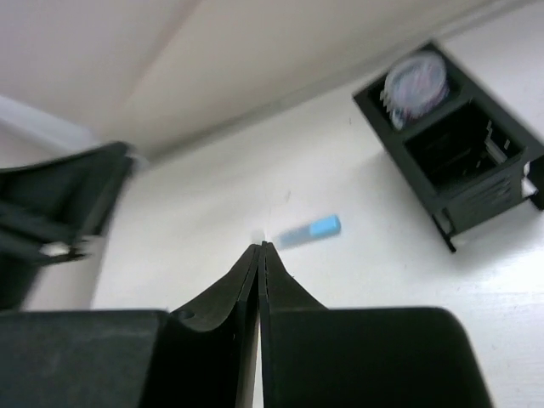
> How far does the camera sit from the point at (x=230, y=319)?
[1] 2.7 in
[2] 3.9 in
1
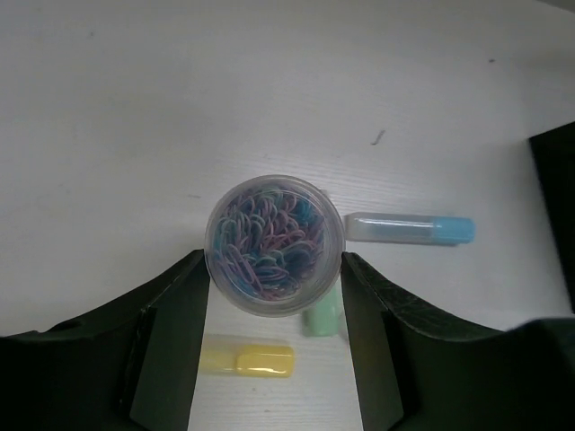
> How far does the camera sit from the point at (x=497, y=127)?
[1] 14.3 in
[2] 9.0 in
1
